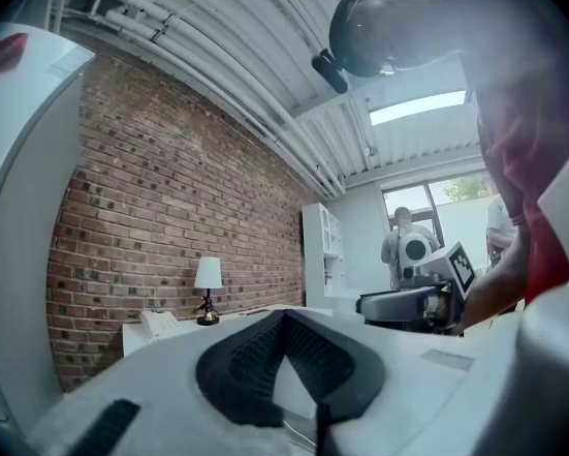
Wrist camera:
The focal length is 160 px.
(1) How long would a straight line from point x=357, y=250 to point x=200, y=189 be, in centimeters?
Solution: 277cm.
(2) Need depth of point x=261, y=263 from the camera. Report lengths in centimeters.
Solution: 139cm.
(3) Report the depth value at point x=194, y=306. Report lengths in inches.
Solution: 32in.
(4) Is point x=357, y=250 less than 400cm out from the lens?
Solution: Yes.
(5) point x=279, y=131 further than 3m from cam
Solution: No.
